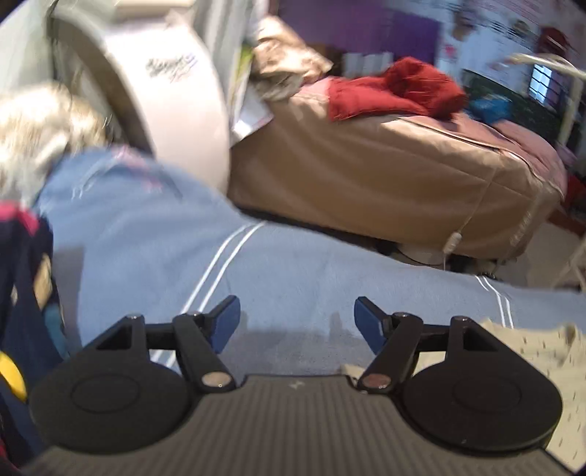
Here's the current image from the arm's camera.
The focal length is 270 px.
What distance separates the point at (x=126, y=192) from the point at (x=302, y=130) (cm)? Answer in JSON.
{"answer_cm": 62.1}
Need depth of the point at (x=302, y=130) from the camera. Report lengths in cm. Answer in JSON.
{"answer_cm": 81.1}
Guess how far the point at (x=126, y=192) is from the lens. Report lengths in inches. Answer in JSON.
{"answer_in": 12.1}
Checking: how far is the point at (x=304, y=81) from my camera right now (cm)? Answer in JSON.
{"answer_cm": 86.7}
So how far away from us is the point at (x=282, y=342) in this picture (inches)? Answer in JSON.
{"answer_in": 7.8}
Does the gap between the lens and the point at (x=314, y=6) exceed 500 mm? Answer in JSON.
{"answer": true}
